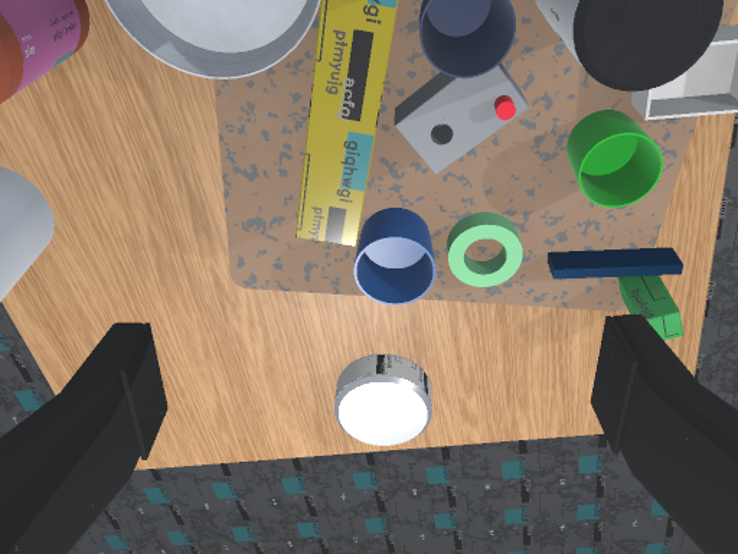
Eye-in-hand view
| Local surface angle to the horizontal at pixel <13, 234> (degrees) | 89 |
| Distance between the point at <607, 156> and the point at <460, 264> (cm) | 12.8 |
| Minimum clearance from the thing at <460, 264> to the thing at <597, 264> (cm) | 2.4 |
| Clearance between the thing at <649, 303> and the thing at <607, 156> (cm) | 8.6 |
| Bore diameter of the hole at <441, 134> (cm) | 1.4 |
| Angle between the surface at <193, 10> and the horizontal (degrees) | 0 |
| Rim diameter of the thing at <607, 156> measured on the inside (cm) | 4.9 |
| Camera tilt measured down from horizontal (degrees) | 56 |
